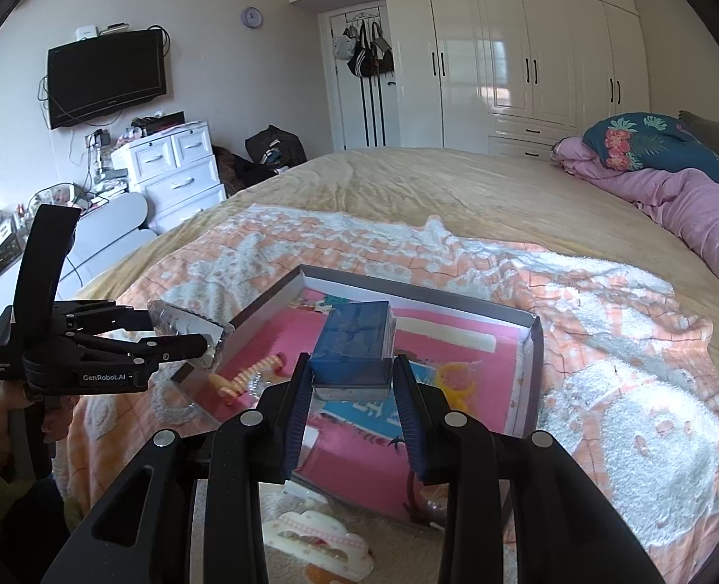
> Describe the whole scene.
In a bedroom, two black grippers work over a grey-rimmed tray with a pink base that sits on a patterned peach and white blanket on a bed. One holds a blue box, and the other, on the left, holds a different object. Behind the bed are white wardrobes, a white chest of drawers and a wall-mounted television.
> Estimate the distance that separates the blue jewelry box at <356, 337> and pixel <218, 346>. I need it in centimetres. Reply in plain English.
As the crow flies, the blue jewelry box at <356, 337> to pixel <218, 346> is 14.2 cm.
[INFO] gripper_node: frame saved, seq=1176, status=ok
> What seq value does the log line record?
1176
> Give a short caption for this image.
Robot grippers sorting items on a bed
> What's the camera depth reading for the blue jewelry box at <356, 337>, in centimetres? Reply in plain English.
The scene depth at the blue jewelry box at <356, 337> is 11.7 cm.
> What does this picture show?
A black gripper holds a blue box above an open tray of small items on a bed, while a second gripper holds another object at the left.
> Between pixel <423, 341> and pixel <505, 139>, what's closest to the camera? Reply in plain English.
Of pixel <505, 139> and pixel <423, 341>, the one nearer the lens is pixel <423, 341>.
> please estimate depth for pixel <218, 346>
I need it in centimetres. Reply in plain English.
Pixel <218, 346> sits 20.7 cm from the camera.
